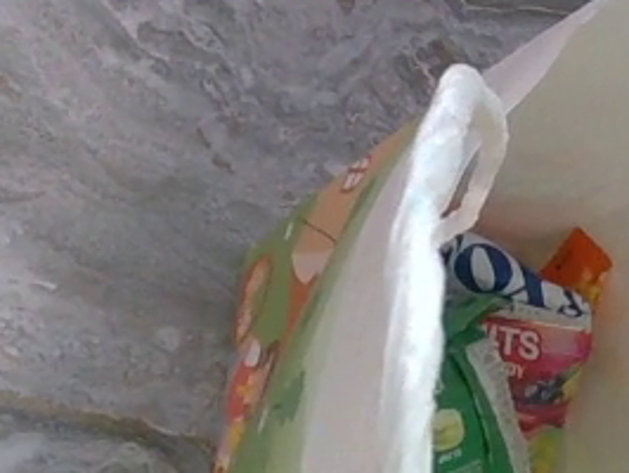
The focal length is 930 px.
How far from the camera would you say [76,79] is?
0.406 meters

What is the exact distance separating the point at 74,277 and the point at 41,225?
0.083ft

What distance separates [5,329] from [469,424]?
19.5 centimetres

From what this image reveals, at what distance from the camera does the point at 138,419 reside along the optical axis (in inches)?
14.89

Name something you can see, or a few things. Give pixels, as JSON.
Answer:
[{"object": "white cord handle", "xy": [403, 327]}]

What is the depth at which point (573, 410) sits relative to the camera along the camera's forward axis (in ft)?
1.228

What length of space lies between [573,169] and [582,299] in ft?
0.232

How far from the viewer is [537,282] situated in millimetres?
334

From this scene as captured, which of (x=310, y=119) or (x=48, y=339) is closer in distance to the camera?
(x=48, y=339)

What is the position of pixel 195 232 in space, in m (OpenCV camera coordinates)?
(-0.051, -0.002, 0.406)

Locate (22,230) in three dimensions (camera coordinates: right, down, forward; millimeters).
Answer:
(-118, -3, 382)

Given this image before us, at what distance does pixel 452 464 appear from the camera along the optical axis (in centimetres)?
26.0

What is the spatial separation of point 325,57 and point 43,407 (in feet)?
0.680

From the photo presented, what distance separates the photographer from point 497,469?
10.71 inches

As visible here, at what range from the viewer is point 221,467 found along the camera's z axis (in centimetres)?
32.8

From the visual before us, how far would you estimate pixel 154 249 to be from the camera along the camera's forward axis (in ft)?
1.307

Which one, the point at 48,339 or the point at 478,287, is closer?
the point at 478,287
